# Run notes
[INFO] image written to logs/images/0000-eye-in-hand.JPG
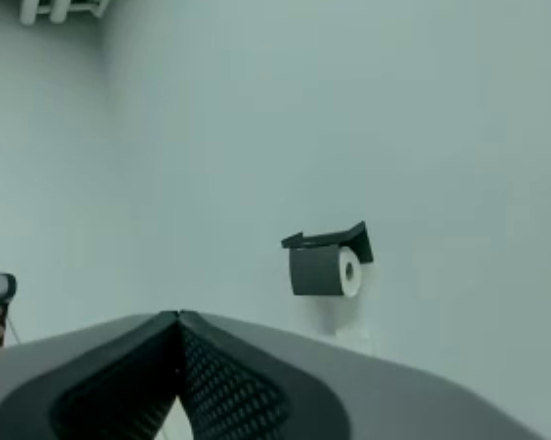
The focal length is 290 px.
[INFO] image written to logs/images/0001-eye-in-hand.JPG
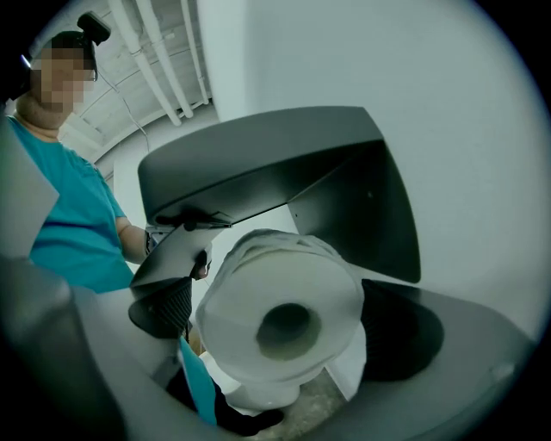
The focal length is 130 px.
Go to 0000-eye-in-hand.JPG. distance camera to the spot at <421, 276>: 661 mm
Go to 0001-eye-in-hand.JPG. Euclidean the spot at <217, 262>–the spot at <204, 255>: 1011 mm
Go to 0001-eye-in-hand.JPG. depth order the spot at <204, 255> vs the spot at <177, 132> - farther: the spot at <177, 132>
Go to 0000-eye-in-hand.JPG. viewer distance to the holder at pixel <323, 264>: 667 mm
